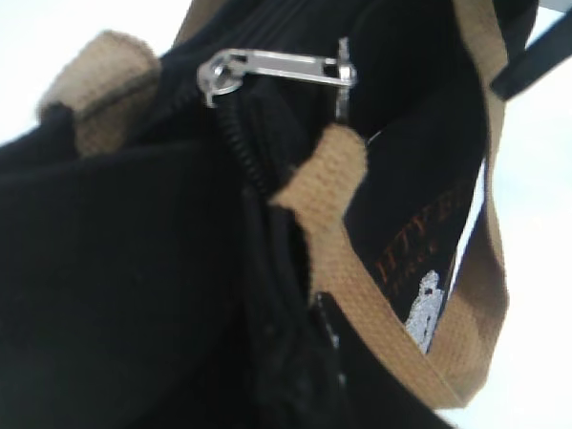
> Estimate the camera's range to the surface at (x=232, y=364).
Approx. 8.3 cm.
> Range to the surface at (x=376, y=373)?
Approx. 8.1 cm.
> What depth would a depth sensor at the camera report for the surface at (x=241, y=344)?
Approx. 8.9 cm.
> Depth to the surface at (x=166, y=424), please.
Approx. 6.6 cm.
> Distance between the surface at (x=539, y=176) and the surface at (x=166, y=424) please
Approx. 30.3 cm.
> Tell me the distance from the viewpoint to the surface at (x=539, y=176).
Approx. 30.5 cm.
> From where this photo was taken, how far away is the surface at (x=567, y=69)?
Approx. 37.0 cm.
> what depth is the surface at (x=530, y=368) at
Approx. 23.4 cm.
